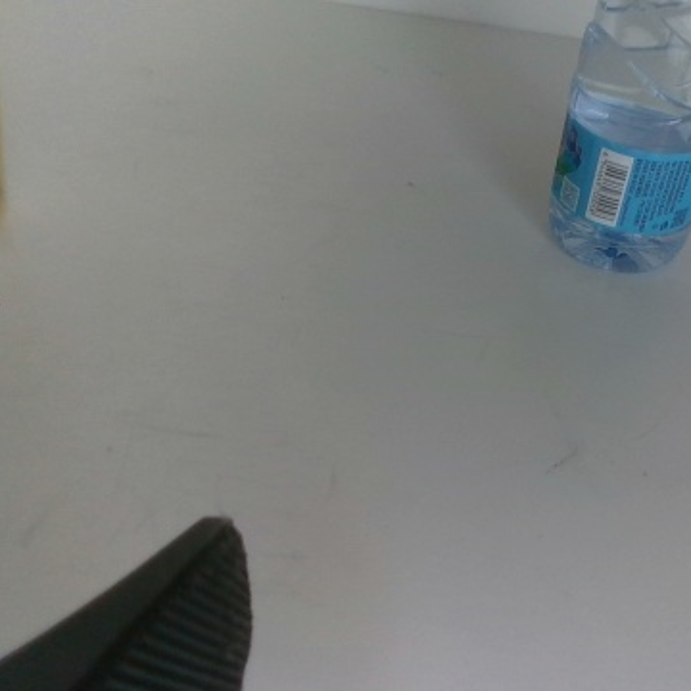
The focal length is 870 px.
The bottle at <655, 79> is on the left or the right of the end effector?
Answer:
Right.
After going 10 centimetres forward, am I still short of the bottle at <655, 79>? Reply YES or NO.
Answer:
YES.
